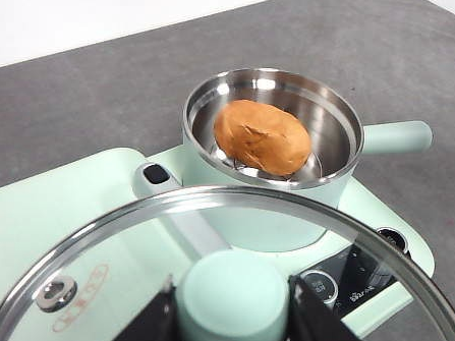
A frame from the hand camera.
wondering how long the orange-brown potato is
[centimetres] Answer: 9.0 centimeters
